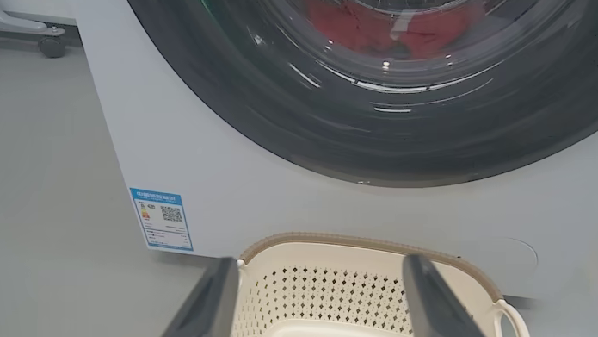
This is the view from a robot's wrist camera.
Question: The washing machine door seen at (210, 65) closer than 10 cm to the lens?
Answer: no

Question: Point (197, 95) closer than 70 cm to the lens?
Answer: yes

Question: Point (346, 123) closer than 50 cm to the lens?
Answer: yes

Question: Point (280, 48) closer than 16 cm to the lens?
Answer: no

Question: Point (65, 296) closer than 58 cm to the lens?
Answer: yes

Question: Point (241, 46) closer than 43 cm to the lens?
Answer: yes

